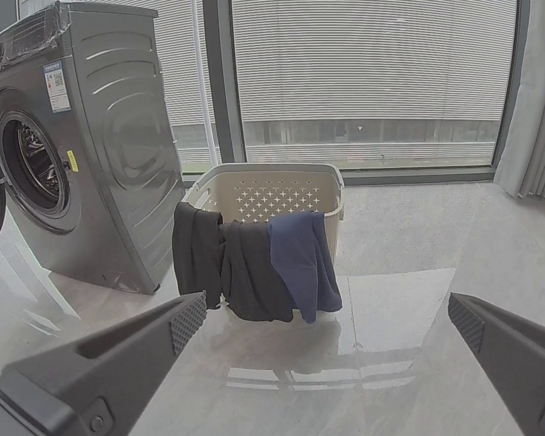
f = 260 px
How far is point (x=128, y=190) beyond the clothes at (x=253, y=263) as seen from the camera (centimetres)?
11.7 centimetres.

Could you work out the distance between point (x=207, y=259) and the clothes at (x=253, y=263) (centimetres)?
10.6 centimetres.

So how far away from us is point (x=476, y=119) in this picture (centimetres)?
105.7 centimetres.

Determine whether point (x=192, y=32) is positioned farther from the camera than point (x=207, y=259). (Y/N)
Y.

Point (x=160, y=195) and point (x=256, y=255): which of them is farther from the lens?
Point (x=160, y=195).

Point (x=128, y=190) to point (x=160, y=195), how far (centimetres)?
16.2 centimetres.

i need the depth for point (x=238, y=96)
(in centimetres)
117.4 centimetres.

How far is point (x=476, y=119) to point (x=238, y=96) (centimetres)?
127.2 centimetres.

